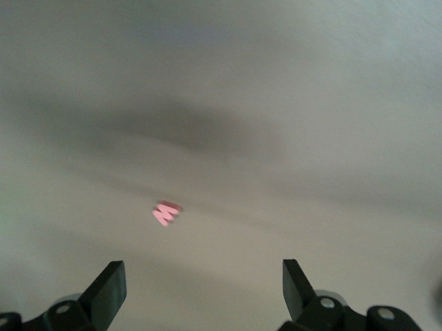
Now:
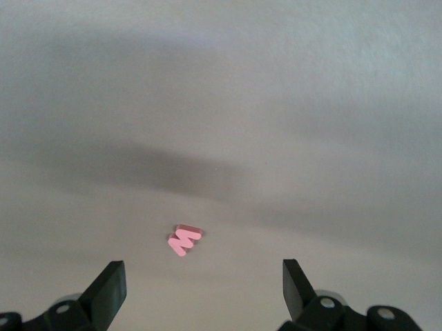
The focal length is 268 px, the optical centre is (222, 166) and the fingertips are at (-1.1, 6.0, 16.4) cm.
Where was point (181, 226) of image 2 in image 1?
[162, 202]
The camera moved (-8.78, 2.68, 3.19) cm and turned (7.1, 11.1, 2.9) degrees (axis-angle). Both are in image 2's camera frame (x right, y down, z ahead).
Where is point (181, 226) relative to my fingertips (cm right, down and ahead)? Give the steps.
In image 1: (162, 202)
Lens distortion: small
Without the rotation = (162, 202) rotated by (-7.1, -11.1, -2.9) degrees = (105, 245)
Shift in x = 105 - 181 = -76 px
Pixels from centre = 105 - 222 = -117 px
Depth = (focal length * move right - pixels from centre * move ahead) / shift = (268 * (-8.78) - (-117) * 3.19) / (-76) = (-2353.04 - (-373.23)) / (-76) = -1979.81 / (-76) = 26.1 cm
Right of the camera = (x - centre x) * depth / focal length = (181 - 222) * 26.1 / 268 = -4.0 cm
Down from the camera = (y - centre y) * depth / focal length = (226 - 166) * 26.1 / 268 = 5.8 cm
Offset = (right, down, depth) - fingertips = (-4.0, 5.8, 26.1) - (-1.1, 6.0, 16.4) = (-2.9, -0.2, 9.7) cm
Between the fingers? no
